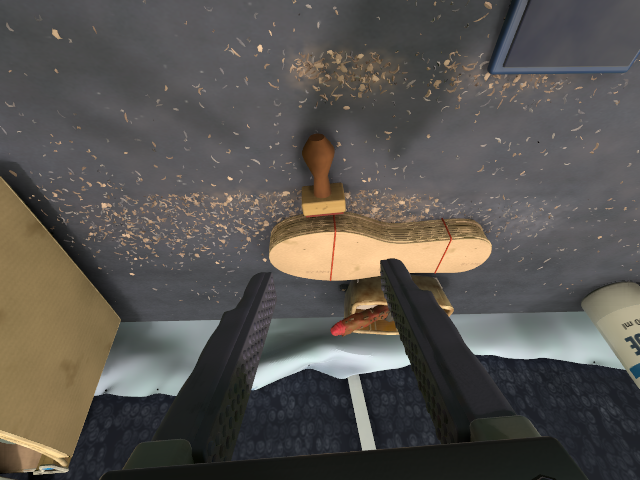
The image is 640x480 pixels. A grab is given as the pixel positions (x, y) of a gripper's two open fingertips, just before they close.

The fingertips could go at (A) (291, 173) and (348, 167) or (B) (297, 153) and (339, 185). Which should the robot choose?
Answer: A

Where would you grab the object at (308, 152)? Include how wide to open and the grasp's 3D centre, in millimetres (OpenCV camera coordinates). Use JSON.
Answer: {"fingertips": [[297, 172], [342, 168]], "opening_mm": 39, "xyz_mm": [0, -60, 271]}

